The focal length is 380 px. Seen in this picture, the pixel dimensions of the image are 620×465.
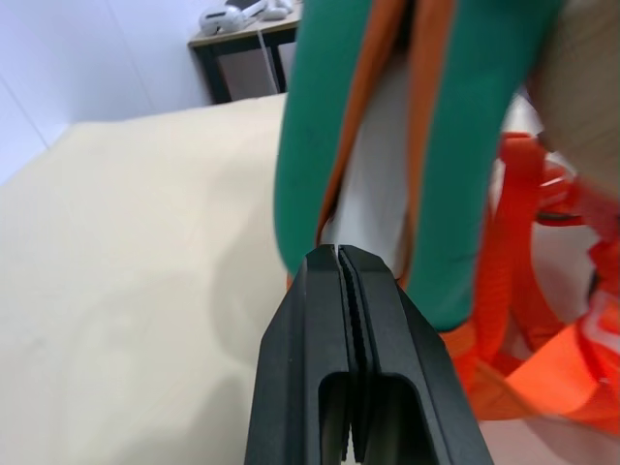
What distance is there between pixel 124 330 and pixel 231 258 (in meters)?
0.106

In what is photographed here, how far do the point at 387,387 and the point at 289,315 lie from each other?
0.021 m

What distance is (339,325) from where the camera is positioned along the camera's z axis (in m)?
0.066

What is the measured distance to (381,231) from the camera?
0.120 metres

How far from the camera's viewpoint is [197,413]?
23.8cm

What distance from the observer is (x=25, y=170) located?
2.074 feet

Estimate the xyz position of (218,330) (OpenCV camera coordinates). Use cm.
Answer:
(-6.9, 7.3, 28.8)

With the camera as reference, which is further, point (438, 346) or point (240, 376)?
point (240, 376)

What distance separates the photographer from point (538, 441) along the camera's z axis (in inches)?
7.46

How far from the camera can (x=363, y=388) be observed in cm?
6.3

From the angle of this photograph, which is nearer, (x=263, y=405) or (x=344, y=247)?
(x=263, y=405)

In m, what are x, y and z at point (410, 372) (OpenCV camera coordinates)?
(0.016, 0.022, 0.060)

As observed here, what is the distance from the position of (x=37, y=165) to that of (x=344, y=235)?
71.5cm

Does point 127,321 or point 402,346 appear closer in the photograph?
point 402,346

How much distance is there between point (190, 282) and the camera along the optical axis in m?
0.335

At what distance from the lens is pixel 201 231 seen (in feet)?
1.297

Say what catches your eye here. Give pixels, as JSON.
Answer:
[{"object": "pale strip", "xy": [373, 184]}]
